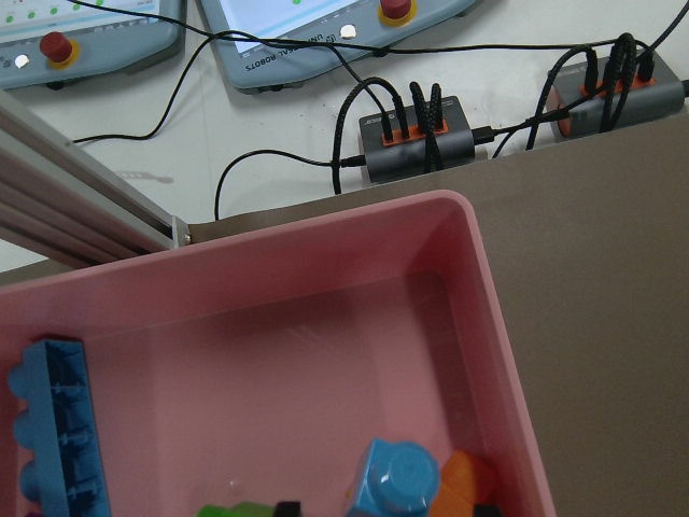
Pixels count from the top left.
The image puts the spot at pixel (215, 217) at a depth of 44.8 centimeters.
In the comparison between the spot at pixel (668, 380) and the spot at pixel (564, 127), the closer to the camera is the spot at pixel (668, 380).
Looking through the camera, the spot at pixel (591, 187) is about 32.3 centimeters away.
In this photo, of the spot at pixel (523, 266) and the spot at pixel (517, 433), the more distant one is the spot at pixel (523, 266).
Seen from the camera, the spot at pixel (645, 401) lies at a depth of 28.2 centimeters.
